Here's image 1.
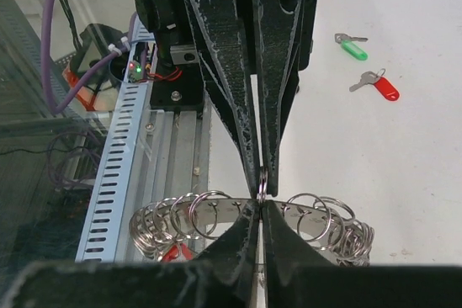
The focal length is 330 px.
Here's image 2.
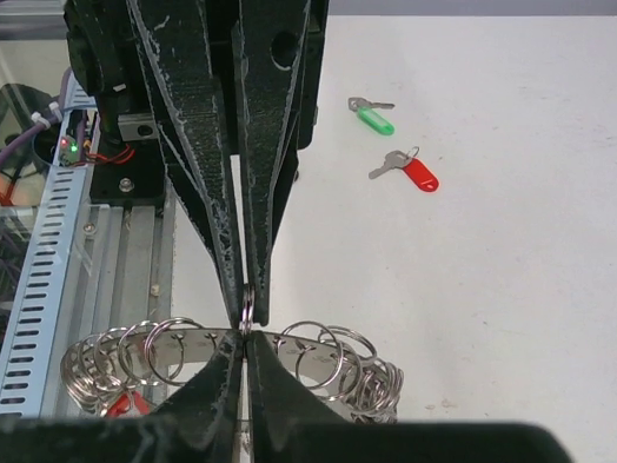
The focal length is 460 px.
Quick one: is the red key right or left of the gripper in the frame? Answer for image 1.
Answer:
Right
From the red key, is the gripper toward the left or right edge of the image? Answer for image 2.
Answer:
Left
